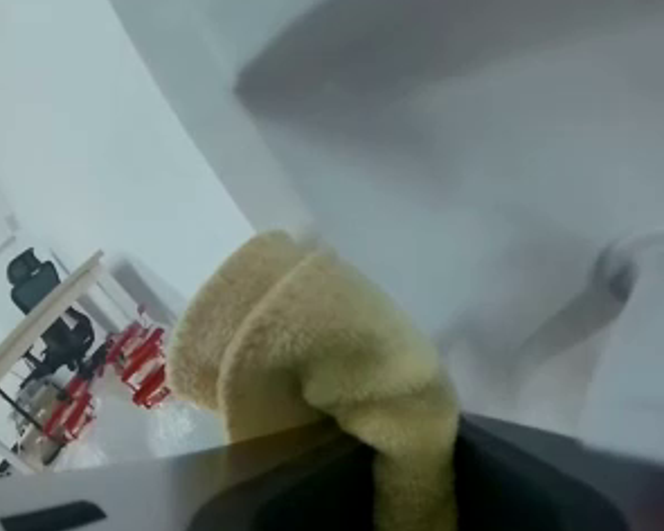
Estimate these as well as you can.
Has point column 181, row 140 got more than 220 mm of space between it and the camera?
yes
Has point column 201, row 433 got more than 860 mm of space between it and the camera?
no
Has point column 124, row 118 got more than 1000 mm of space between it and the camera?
no
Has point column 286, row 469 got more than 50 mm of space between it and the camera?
yes
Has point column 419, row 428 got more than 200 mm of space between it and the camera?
no
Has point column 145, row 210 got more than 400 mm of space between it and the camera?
yes
